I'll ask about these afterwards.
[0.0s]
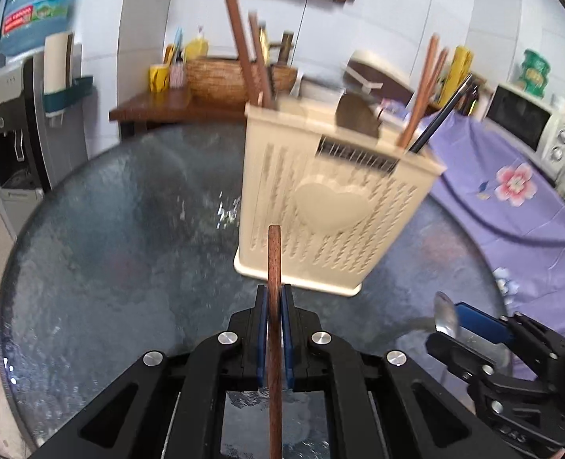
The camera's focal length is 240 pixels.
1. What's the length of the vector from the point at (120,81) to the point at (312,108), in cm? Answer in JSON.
{"result_cm": 77.6}
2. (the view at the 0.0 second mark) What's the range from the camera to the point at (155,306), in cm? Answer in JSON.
{"result_cm": 18.9}
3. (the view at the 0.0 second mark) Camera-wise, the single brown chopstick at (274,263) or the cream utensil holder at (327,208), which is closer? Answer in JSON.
{"result": "single brown chopstick"}
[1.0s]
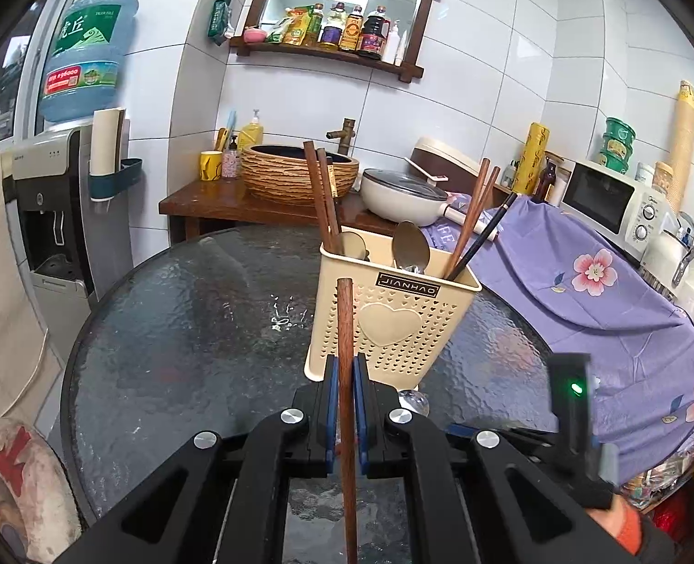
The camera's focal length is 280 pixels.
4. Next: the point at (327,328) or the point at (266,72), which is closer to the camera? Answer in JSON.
{"result": "point at (327,328)"}
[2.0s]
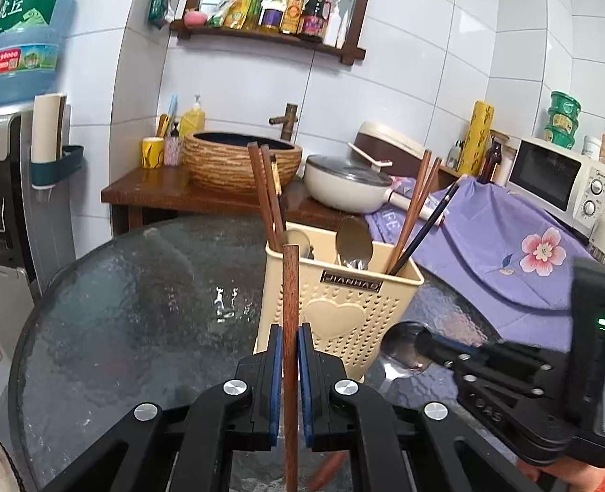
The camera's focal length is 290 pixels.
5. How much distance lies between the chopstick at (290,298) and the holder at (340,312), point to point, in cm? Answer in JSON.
{"result_cm": 13.8}
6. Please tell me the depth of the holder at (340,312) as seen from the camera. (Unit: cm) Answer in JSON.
{"result_cm": 25.7}
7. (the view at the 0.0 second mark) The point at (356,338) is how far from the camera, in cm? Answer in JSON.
{"result_cm": 20.7}
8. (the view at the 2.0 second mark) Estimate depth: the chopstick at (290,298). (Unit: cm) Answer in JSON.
{"result_cm": 13.0}
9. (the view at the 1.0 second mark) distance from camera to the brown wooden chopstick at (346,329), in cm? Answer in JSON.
{"result_cm": 13.1}
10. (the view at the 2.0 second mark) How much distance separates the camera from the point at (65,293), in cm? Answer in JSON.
{"result_cm": 31.7}
